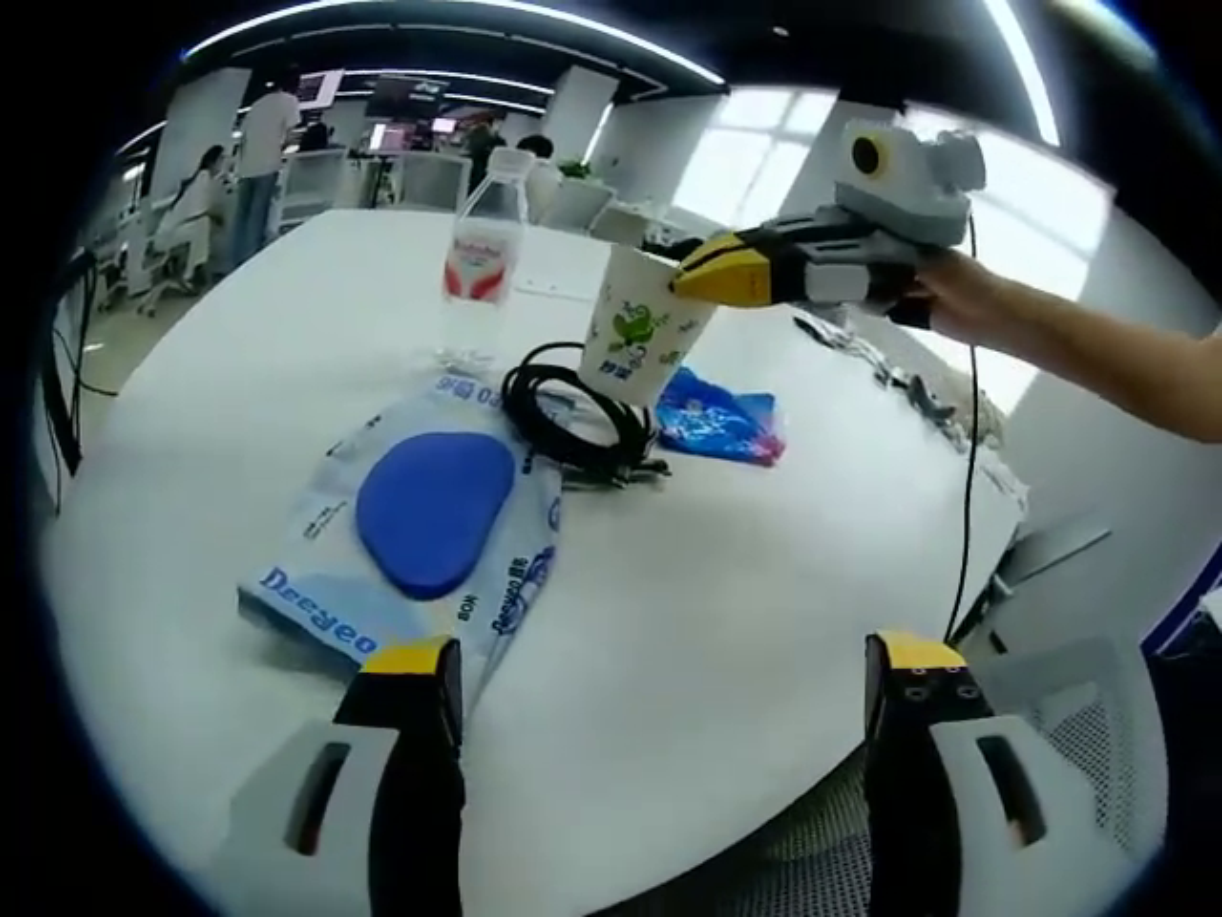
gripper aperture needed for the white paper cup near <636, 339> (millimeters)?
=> 59 mm.
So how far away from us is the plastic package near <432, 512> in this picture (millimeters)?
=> 175 mm.
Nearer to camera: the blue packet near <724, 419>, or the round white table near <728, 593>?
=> The round white table.
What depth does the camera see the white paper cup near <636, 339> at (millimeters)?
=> 212 mm.
